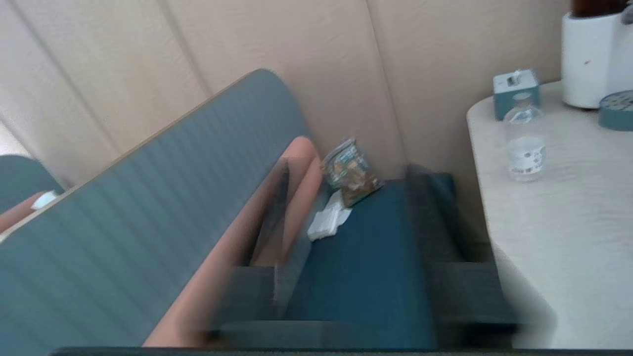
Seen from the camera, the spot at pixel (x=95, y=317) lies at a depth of 50.5 cm.
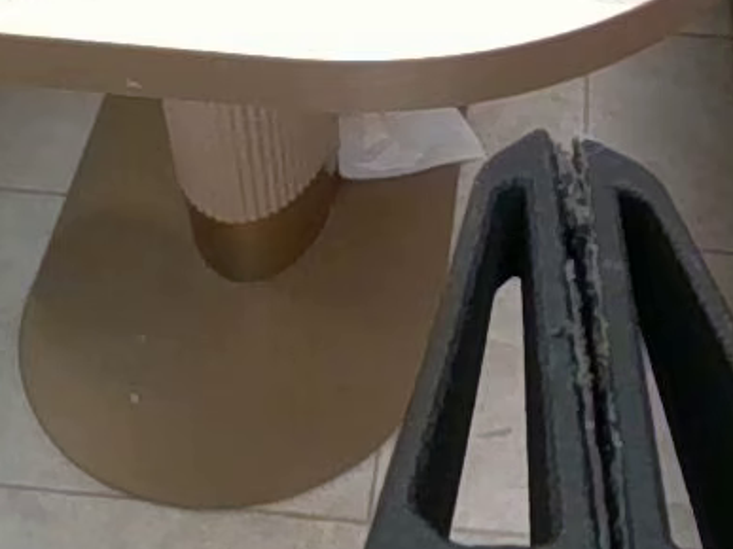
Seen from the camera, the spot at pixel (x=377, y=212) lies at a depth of 121.9 cm.
